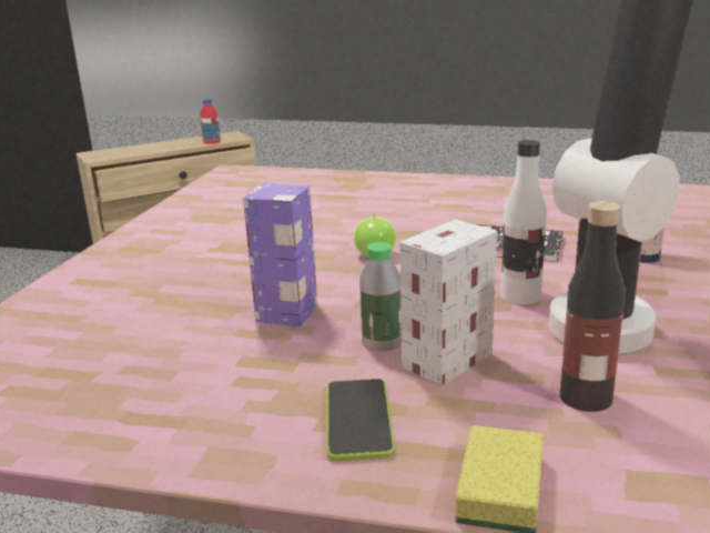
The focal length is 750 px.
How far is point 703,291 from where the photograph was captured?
108.7 centimetres

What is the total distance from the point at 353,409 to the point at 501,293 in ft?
1.18

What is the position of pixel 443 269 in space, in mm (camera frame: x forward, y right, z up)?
(823, 98, -3)

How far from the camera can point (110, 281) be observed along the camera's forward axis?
1.21m

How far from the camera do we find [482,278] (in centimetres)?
88.3

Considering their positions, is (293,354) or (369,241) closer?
(293,354)

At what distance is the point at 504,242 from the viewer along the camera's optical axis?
3.479 feet

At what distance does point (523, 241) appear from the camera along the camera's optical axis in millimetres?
1035

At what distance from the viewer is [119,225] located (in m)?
2.52

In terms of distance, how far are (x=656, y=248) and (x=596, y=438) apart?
51.4 centimetres

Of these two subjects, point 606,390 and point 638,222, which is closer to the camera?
point 606,390

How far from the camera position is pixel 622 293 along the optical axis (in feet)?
2.54

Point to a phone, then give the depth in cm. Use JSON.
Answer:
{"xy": [358, 420], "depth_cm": 81.2}

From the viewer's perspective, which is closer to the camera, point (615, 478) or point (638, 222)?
point (615, 478)

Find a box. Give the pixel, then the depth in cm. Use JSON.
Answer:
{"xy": [281, 252], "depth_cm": 100.1}

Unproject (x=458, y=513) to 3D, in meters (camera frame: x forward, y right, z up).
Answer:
(0.665, 0.093, -0.221)

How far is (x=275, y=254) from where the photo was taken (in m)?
1.00

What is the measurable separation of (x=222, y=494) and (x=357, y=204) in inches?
34.53

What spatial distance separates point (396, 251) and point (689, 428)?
0.61 meters
